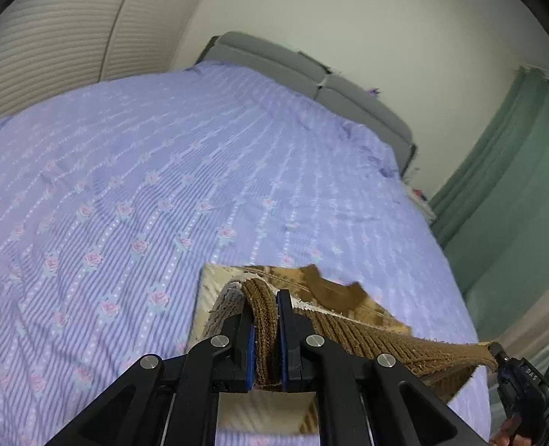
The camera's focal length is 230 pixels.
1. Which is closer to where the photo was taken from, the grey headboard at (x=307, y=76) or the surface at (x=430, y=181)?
grey headboard at (x=307, y=76)
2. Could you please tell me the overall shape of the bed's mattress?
Rectangular
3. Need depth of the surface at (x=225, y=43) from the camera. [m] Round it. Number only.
1.3
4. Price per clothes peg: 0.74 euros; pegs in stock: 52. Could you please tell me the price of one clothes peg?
One clothes peg costs 0.74 euros.
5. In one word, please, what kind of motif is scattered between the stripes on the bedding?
Floral
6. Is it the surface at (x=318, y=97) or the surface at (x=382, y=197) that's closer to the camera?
surface at (x=382, y=197)
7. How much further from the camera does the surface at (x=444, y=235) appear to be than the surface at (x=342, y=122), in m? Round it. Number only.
0.3
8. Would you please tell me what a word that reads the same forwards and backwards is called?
A palindrome
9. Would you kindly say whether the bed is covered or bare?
The bed is covered with a sheet.
